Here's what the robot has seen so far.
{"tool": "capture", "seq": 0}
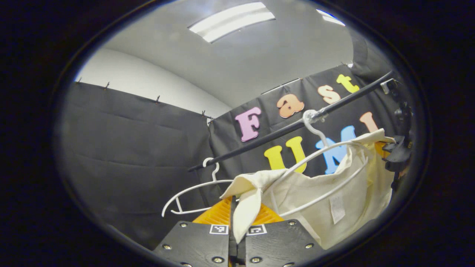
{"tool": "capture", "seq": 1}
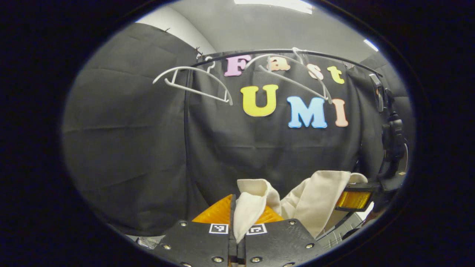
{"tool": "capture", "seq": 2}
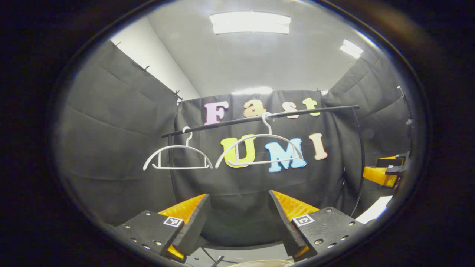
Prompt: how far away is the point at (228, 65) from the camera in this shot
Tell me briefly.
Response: It's 226 cm away.

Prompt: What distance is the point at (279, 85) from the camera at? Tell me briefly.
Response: It's roughly 266 cm from the lens.

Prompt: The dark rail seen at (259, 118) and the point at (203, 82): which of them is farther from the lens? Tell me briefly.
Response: It would be the point at (203, 82).

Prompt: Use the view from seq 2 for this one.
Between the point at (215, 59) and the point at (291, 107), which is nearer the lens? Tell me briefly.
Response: Pretty sure it's the point at (291, 107).

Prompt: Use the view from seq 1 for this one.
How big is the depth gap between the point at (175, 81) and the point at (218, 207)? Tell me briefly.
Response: Roughly 76 cm farther from the camera.

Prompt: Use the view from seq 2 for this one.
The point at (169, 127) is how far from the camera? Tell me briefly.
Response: It's 113 cm away.

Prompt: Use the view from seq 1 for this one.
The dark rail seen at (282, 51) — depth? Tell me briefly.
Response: Roughly 30 cm from the viewpoint.

